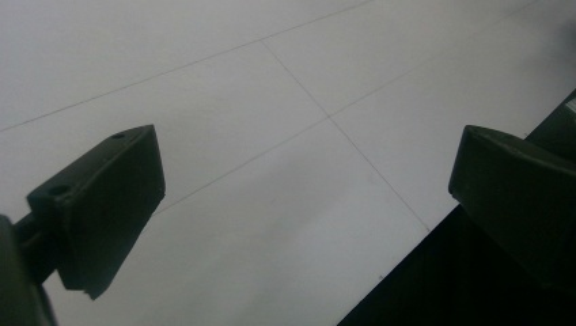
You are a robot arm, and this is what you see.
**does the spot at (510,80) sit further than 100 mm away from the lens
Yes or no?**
yes

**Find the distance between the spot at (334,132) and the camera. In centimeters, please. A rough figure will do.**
22 cm

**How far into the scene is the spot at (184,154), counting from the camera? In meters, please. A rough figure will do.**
0.19 m

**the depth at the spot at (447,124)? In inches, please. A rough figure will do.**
10 in

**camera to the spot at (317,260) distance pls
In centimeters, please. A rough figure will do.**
17 cm

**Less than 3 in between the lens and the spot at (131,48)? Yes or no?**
no

